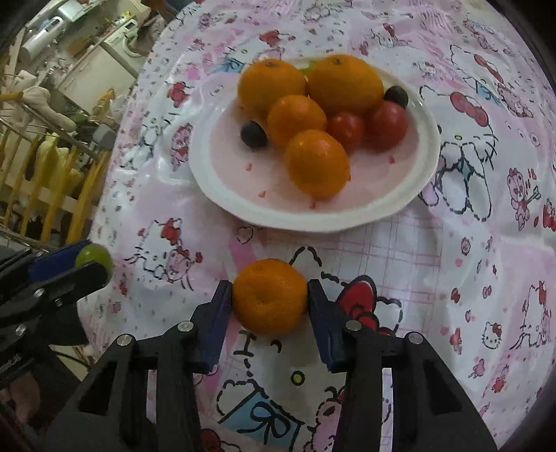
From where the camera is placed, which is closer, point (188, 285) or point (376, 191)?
point (376, 191)

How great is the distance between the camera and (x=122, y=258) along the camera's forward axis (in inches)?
6.63

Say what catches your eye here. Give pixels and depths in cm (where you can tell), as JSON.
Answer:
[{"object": "yellow rack", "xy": [52, 181]}, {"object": "small tangerine", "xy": [270, 299], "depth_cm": 10.1}, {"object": "green fruit", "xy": [91, 254], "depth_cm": 9.4}, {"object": "white plate", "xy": [278, 219], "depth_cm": 11.5}]

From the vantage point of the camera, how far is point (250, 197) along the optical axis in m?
0.140

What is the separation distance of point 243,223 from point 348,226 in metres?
0.078

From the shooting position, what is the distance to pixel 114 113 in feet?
4.108

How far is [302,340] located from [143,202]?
0.610ft

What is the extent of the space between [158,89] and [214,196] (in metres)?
0.232

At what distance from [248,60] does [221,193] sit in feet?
0.673

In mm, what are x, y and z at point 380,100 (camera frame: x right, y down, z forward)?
(85, -100, 125)

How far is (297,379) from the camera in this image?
105 millimetres

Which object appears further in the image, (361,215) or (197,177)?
(197,177)

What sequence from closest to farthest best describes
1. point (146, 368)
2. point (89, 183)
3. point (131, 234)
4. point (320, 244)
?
point (146, 368) → point (320, 244) → point (131, 234) → point (89, 183)

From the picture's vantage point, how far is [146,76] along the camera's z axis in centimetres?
27.6

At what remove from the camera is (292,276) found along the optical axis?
0.350ft

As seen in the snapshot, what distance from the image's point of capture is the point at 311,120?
12.6 centimetres

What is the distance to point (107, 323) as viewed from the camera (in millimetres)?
159

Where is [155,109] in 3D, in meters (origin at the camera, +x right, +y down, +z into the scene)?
(-0.146, -0.157, 0.214)
